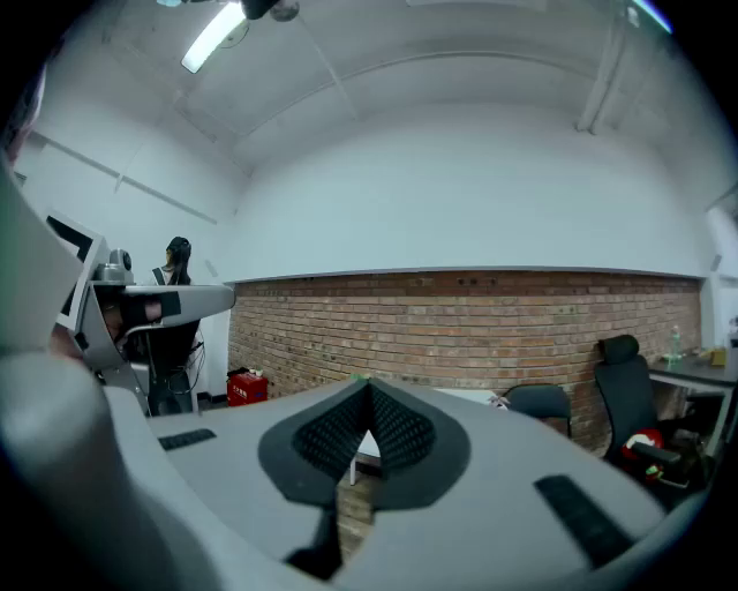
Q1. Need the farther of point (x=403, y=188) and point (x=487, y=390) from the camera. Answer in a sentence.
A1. Point (x=403, y=188) is further away.

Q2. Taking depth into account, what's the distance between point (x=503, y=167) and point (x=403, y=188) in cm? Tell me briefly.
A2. Best guess: 68.4 centimetres.

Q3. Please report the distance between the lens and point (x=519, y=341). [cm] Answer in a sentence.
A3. The depth is 76.1 centimetres.

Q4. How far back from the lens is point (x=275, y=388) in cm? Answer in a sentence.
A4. Its depth is about 128.9 centimetres.

